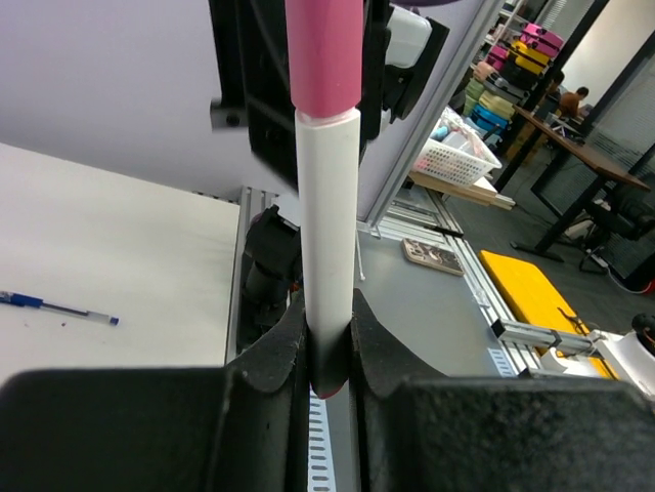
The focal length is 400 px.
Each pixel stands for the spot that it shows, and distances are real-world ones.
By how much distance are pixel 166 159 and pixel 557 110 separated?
12.732ft

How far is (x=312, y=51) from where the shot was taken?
0.07 meters

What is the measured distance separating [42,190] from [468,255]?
883 mm

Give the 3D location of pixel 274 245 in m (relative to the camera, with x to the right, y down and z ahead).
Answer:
(-0.074, -0.003, 0.507)

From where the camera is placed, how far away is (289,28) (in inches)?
2.76

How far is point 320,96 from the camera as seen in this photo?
0.07 m

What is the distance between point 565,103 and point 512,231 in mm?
1591

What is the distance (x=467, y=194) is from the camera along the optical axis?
117.6 cm

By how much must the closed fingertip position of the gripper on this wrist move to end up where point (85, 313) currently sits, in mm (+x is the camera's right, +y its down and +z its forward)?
(-296, 60, 328)

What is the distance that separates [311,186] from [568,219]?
397.6cm

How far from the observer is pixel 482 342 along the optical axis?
2.445 ft

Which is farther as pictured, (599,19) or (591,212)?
(599,19)

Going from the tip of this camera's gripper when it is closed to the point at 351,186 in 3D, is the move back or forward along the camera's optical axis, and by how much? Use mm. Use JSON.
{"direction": "back", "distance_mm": 62}

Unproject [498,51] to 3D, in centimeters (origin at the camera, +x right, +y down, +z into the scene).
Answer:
(210.6, -249.0, 506.5)

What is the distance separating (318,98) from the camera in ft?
0.25

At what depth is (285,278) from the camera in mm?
549

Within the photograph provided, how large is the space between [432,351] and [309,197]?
2.096 ft

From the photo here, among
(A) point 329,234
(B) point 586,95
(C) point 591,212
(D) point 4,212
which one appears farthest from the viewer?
(B) point 586,95

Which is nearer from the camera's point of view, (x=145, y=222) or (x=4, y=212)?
(x=4, y=212)

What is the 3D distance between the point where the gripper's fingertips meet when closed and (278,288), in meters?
0.42

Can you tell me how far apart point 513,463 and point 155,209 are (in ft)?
2.37

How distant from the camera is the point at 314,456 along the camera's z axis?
0.46 meters

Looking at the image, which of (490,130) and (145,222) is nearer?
(145,222)

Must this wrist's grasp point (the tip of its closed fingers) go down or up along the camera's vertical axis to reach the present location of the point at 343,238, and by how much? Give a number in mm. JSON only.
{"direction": "up", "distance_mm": 21}

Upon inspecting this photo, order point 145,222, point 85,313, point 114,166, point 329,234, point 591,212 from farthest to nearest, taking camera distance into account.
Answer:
point 591,212, point 114,166, point 145,222, point 85,313, point 329,234

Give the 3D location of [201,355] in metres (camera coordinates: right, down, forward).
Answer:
(-0.165, 0.134, 0.499)

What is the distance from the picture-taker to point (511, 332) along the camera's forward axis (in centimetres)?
76.8
